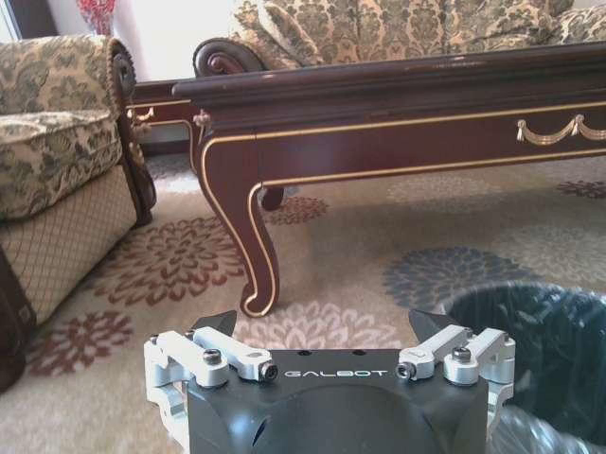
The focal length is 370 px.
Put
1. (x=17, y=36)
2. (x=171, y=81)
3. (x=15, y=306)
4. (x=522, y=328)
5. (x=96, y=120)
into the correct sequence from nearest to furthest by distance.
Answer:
(x=522, y=328) → (x=15, y=306) → (x=96, y=120) → (x=171, y=81) → (x=17, y=36)

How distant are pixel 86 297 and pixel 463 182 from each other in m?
1.45

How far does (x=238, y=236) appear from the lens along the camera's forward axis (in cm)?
76.8

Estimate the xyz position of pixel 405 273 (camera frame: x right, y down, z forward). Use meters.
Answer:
(0.261, 0.107, 0.964)

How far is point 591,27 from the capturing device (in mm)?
1861

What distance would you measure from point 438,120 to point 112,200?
0.99 meters

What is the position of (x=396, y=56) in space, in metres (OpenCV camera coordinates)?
(0.535, -1.032, 2.170)

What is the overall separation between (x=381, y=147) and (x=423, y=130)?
0.08 m

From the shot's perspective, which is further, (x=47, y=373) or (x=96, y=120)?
(x=96, y=120)

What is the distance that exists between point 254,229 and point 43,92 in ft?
2.99

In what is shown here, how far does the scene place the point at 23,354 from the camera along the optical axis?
74.5 centimetres

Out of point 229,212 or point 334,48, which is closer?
point 229,212

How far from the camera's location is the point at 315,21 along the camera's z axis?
2.12m

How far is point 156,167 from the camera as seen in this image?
7.616 feet

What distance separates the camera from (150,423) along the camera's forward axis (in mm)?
610

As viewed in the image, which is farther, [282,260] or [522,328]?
[282,260]

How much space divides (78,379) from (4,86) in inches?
38.63

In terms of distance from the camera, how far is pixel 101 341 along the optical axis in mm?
813

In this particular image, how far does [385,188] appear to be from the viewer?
5.216ft

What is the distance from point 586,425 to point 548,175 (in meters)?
1.42

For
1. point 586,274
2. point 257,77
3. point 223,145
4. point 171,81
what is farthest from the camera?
point 171,81

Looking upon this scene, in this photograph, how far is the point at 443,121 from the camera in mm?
688

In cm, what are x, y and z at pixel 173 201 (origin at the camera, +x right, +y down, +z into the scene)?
(-58.4, -13.6, 166.0)
